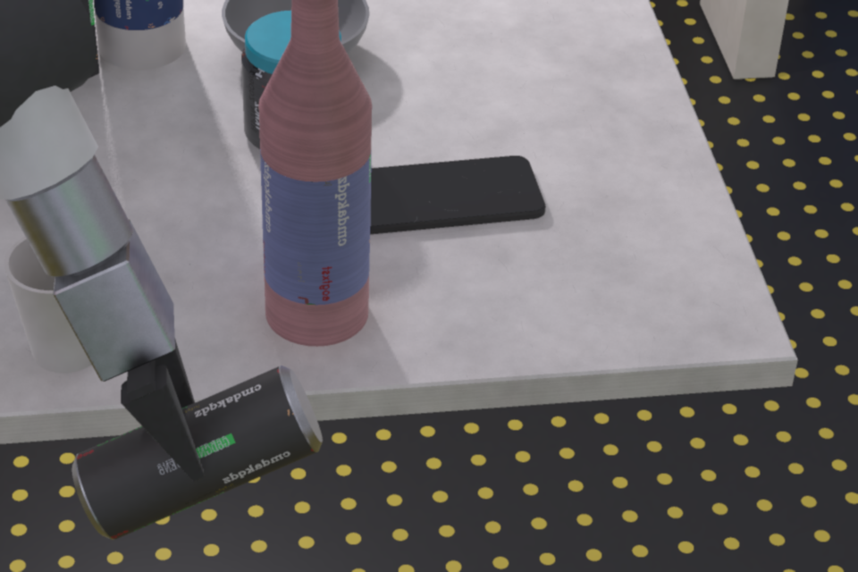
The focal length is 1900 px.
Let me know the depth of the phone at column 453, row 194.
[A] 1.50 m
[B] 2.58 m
[A] 1.50 m
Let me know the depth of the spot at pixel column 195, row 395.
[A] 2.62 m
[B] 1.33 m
[B] 1.33 m
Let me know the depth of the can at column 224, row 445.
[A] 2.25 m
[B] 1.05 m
[B] 1.05 m
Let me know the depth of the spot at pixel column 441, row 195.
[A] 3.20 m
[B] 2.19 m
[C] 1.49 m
[C] 1.49 m
